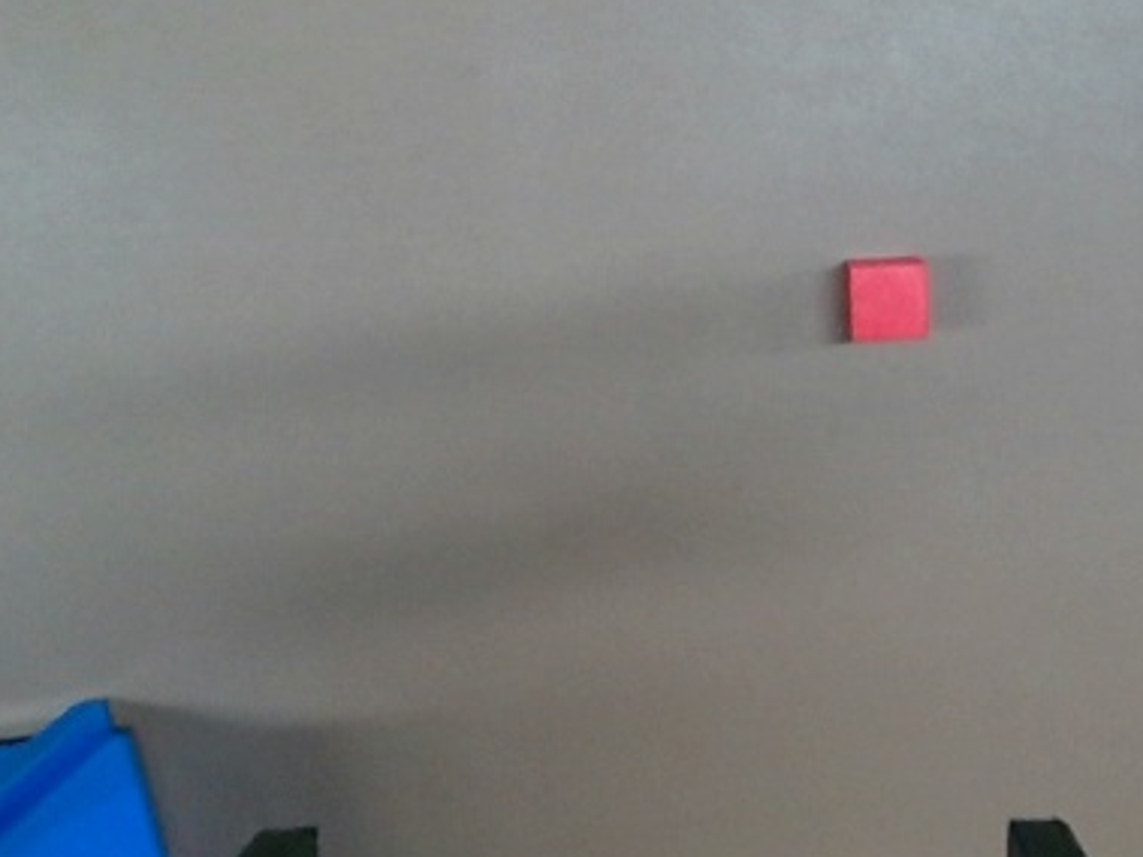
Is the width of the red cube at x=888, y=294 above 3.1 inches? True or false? false
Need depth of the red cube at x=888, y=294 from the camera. It's roughly 538 millimetres from the lens.
